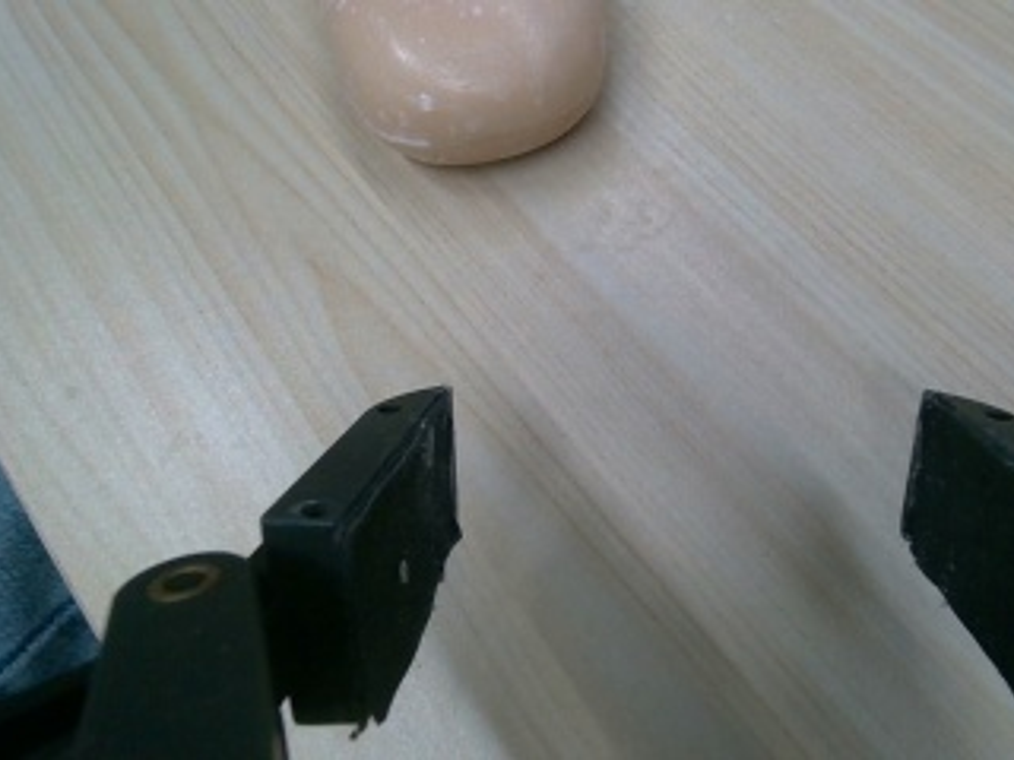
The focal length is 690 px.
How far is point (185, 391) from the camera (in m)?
0.133
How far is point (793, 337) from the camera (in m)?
0.132
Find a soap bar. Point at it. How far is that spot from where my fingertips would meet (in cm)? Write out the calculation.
Where the fingertips would meet: at (668, 419), depth ≈ 11.2 cm
Soap bar: at (473, 71), depth ≈ 12.5 cm
Ahead = object depth - fingertip depth = 12.5 - 11.2 = 1.3 cm
Right of the fingertips ≈ -3.4 cm
Down from the fingertips ≈ -6.3 cm
Distance = sqrt(ahead^2 + right^2 + down^2) = sqrt(1.3^2 + (-3.4)^2 + (-6.3)^2) = 7.3 cm
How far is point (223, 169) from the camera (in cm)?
14.9
